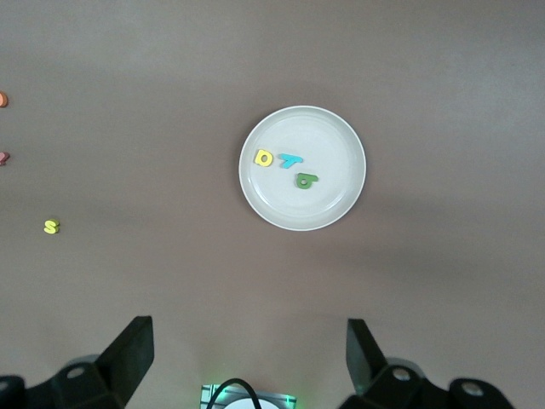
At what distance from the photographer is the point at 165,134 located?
529 millimetres

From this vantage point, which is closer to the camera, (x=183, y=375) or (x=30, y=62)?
(x=30, y=62)

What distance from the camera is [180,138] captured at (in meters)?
0.53

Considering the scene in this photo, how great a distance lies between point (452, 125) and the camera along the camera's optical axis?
51.3 cm

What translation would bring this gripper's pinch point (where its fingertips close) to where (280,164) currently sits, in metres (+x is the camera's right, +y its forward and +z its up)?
(0.021, 0.370, 0.126)

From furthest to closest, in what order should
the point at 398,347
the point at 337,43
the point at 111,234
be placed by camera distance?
the point at 398,347
the point at 111,234
the point at 337,43

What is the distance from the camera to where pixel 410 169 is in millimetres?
535

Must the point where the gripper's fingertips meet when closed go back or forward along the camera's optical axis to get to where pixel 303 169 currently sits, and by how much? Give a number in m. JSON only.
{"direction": "forward", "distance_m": 0.372}

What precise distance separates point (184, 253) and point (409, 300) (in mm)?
419

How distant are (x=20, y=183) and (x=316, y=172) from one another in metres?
0.51

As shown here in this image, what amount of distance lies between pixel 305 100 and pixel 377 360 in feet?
1.47

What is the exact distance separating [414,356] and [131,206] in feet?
1.97

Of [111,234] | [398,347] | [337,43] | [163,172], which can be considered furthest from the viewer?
[398,347]

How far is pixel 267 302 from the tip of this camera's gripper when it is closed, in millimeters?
466

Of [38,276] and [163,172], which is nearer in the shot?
[163,172]

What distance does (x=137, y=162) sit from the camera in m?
0.54

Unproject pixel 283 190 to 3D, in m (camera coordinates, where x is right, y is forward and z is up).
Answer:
(0.016, 0.546, 0.025)

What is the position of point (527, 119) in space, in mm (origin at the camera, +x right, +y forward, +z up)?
(394, 508, 134)

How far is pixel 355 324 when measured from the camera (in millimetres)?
138

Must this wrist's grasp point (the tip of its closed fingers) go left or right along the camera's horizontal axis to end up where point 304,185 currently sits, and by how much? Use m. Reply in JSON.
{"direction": "right", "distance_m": 0.060}

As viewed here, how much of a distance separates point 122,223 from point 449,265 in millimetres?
582

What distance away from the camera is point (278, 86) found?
1.652ft

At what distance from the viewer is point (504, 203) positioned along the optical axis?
547 mm

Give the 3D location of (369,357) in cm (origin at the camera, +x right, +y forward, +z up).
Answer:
(3.3, 11.5, -5.3)

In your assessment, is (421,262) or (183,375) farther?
(183,375)

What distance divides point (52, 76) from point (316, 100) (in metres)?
0.41

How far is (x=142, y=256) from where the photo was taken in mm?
593
